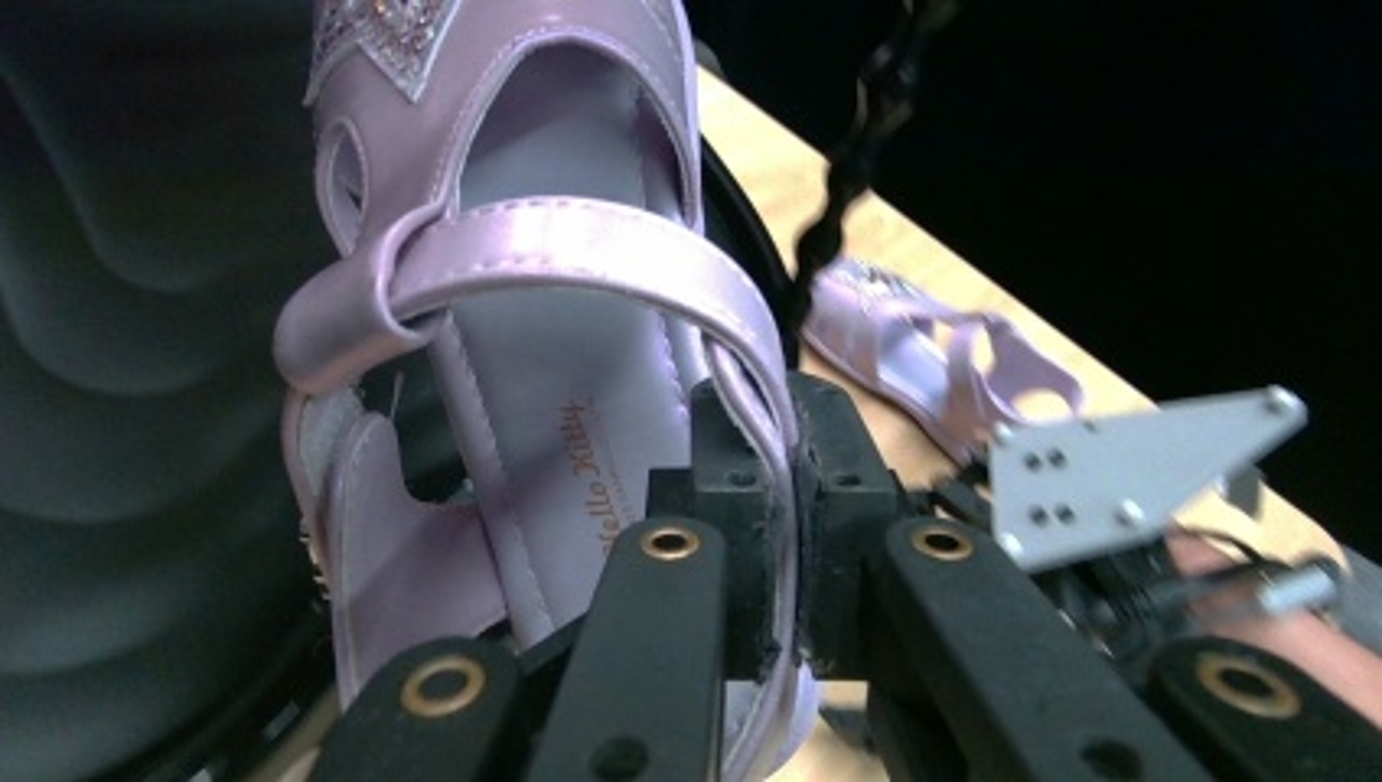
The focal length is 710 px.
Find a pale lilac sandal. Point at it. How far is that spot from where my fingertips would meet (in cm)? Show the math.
Where the fingertips would meet: pixel (751, 438), depth ≈ 11.4 cm
Pale lilac sandal: pixel (871, 330), depth ≈ 38.0 cm
Ahead = object depth - fingertip depth = 38.0 - 11.4 = 26.6 cm
Right of the fingertips ≈ 8.7 cm
Down from the fingertips ≈ -4.0 cm
Distance = sqrt(ahead^2 + right^2 + down^2) = sqrt(26.6^2 + 8.7^2 + (-4.0)^2) = 28.3 cm
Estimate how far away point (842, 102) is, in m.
1.130
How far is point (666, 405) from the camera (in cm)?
11.9
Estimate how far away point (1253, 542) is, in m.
0.395
